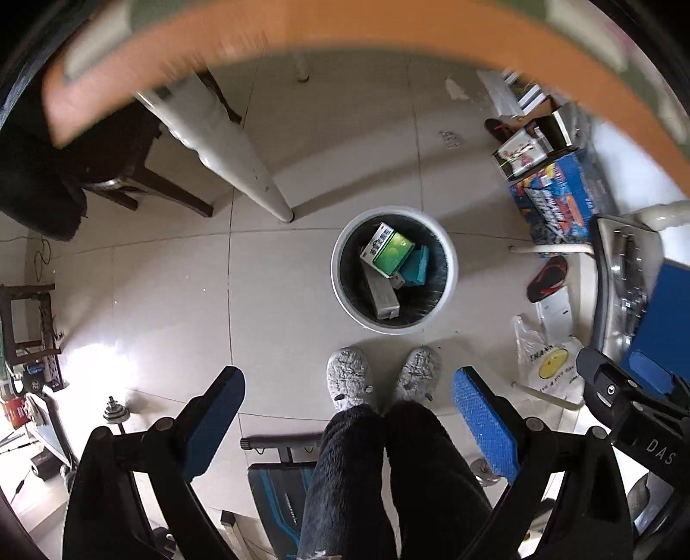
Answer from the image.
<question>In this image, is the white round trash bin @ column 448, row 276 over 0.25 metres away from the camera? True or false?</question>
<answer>true</answer>
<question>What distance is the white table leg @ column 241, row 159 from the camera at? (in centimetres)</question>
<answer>32.7 centimetres</answer>
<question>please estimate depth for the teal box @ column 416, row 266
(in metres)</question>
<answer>0.563 metres</answer>
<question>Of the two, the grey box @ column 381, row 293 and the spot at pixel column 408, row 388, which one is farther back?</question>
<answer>the spot at pixel column 408, row 388</answer>
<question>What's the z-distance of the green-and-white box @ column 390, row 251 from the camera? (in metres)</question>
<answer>0.522 metres</answer>
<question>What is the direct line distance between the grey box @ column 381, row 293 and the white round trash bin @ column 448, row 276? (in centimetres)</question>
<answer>14.4 centimetres</answer>
